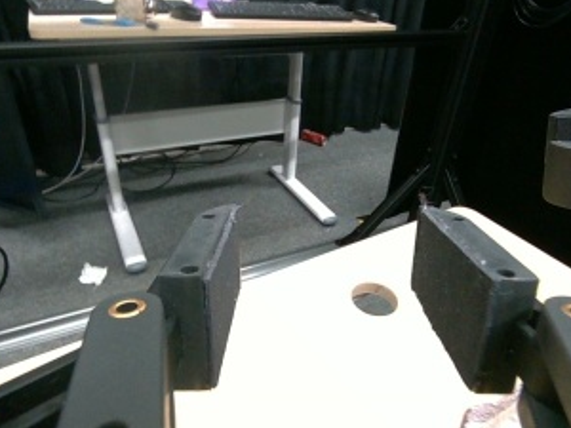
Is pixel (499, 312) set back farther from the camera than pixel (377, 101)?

no

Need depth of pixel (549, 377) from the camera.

2.5 inches

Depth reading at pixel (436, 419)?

13.0 inches

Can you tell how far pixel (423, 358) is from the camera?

14.8 inches

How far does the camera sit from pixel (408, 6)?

87.7 inches

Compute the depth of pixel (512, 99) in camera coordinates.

51.0 inches

